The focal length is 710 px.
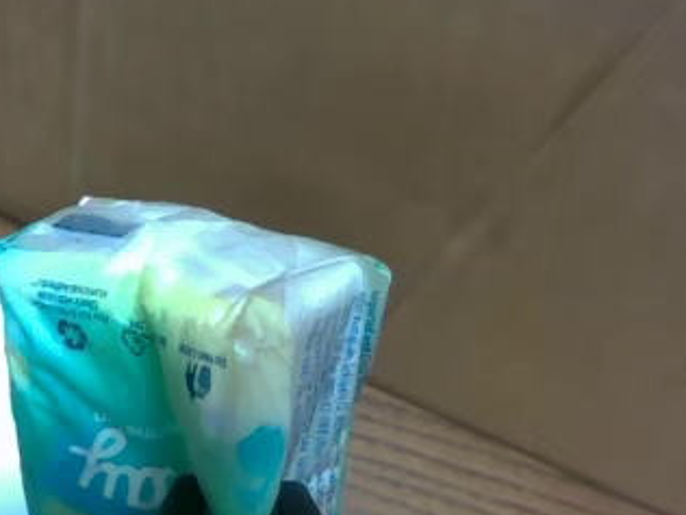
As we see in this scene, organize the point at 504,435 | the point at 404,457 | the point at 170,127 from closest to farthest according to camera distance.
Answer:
the point at 170,127
the point at 404,457
the point at 504,435

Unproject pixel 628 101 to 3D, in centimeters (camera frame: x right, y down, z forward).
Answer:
(7.4, -4.1, 19.5)

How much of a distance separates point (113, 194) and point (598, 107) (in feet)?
0.632

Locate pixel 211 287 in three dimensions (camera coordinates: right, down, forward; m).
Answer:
(-0.016, 0.004, 0.086)

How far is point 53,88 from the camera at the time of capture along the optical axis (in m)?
0.253

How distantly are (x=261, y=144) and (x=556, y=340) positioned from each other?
0.139 metres

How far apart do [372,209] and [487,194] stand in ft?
0.140

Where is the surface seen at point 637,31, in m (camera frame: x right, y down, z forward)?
(0.070, -0.055, 0.179)

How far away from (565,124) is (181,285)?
151 millimetres

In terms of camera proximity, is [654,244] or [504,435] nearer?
[654,244]

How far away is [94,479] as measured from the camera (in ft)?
0.312

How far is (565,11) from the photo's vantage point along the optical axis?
0.589 feet

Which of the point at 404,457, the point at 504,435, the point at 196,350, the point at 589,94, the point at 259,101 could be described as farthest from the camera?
the point at 504,435

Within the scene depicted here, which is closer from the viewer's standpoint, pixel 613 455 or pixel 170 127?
pixel 170 127

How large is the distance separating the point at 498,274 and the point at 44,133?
0.611ft

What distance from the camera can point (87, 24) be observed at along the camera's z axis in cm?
22.5

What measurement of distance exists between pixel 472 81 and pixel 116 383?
0.146m

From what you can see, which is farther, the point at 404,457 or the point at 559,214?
the point at 404,457

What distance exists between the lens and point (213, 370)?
8.2cm

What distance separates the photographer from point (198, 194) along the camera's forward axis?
279 mm

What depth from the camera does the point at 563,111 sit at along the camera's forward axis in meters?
0.203

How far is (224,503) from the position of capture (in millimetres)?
81

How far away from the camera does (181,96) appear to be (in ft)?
0.786
